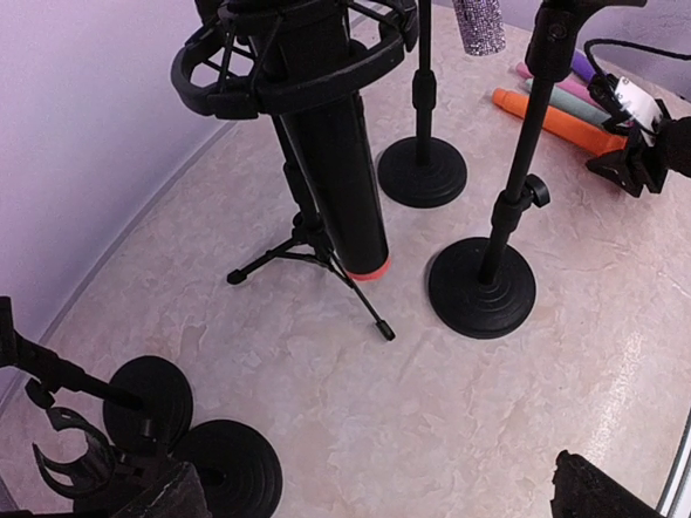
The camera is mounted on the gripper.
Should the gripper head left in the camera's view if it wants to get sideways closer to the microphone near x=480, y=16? No
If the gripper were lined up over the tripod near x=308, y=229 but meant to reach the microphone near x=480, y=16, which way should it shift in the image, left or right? Right
